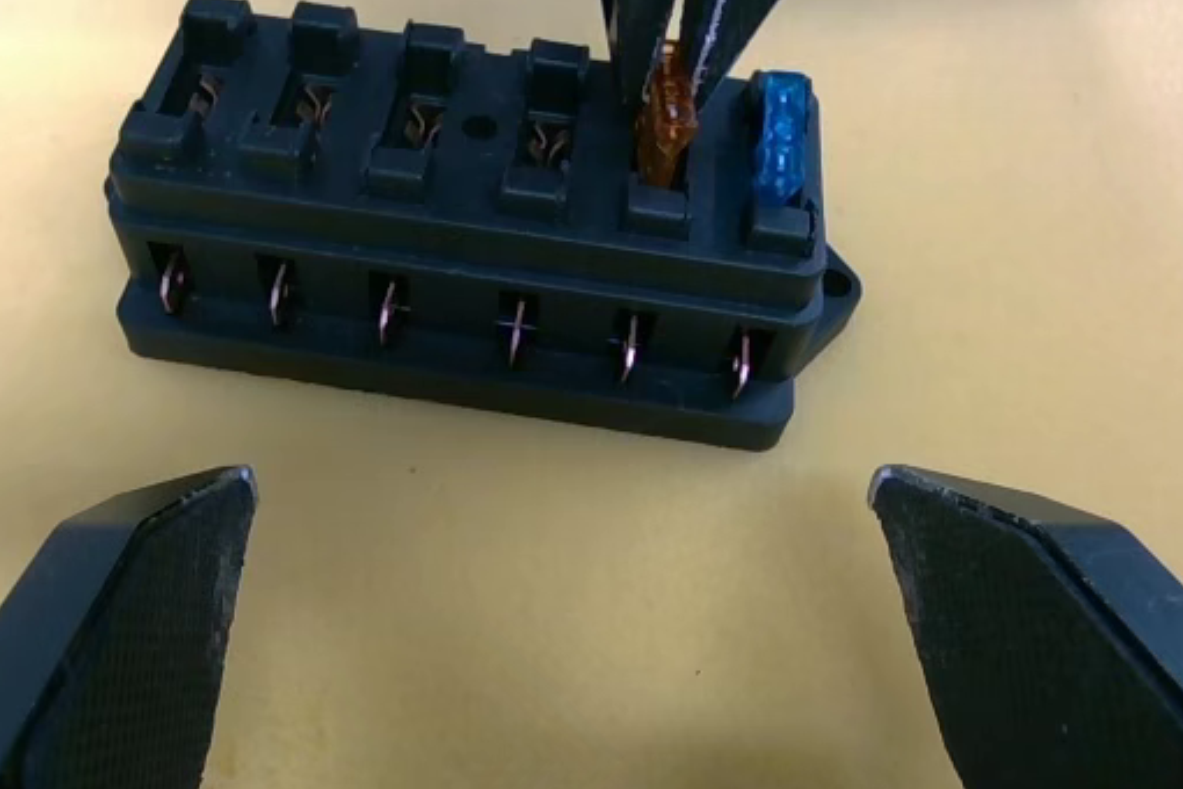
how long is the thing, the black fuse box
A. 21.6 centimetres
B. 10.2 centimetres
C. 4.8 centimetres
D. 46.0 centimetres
B. 10.2 centimetres
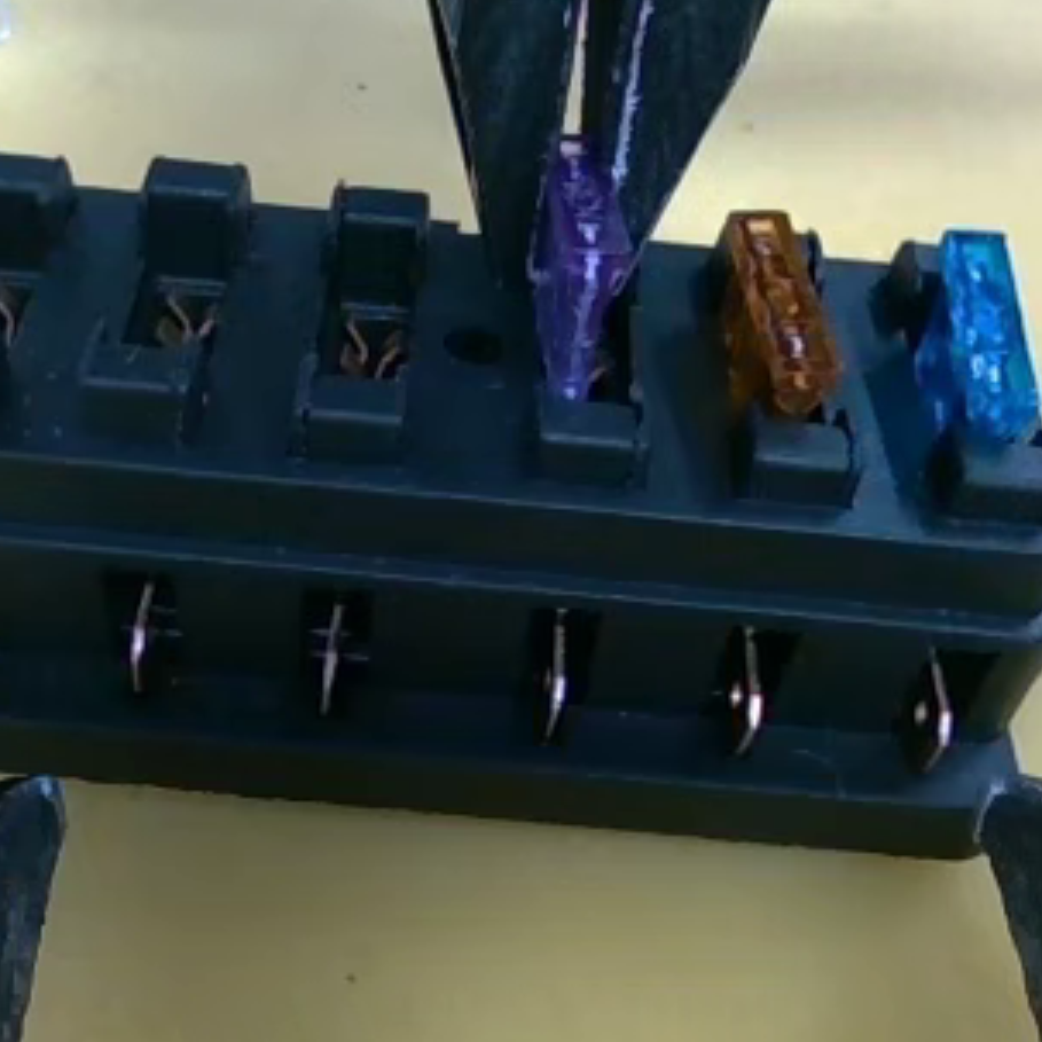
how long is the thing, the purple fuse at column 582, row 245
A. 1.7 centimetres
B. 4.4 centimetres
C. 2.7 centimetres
A. 1.7 centimetres
